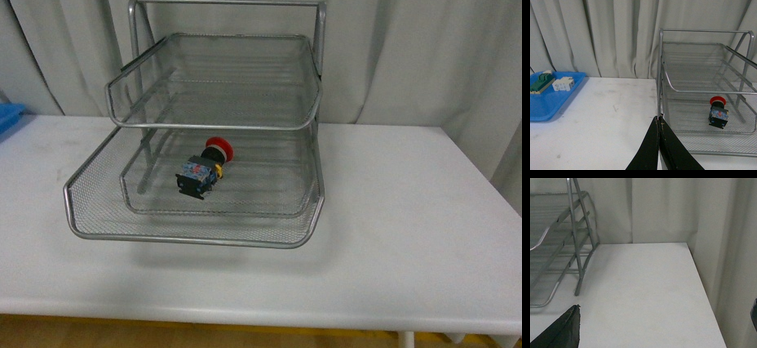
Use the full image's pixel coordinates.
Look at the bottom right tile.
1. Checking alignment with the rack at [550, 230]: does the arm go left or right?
left
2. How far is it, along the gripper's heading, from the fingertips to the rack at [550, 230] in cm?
29.0 cm
